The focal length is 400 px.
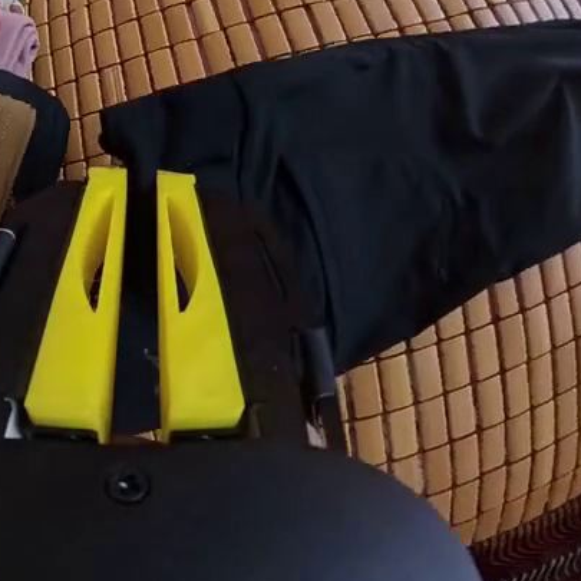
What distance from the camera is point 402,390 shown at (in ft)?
1.125

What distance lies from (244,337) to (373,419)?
29.1 cm

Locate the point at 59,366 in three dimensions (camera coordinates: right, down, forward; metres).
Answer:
(-0.039, 0.016, 0.065)

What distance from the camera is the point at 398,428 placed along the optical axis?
0.345 metres

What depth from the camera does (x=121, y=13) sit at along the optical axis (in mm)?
310

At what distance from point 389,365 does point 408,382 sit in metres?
0.023

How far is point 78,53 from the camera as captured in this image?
312mm

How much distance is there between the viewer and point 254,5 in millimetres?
316

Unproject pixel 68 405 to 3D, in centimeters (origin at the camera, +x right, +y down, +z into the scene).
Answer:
(-3.5, 2.1, 6.2)

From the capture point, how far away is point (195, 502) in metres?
0.055

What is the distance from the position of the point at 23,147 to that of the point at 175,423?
23.6 cm

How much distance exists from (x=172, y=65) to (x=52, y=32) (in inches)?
6.05

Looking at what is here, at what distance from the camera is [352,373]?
0.342 meters

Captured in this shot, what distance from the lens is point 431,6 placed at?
32.3 cm

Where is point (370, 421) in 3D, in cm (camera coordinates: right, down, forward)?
(7.0, 10.8, 34.3)

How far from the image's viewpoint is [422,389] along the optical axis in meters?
0.344

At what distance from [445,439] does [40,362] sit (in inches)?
14.03

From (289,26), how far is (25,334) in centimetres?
35.6
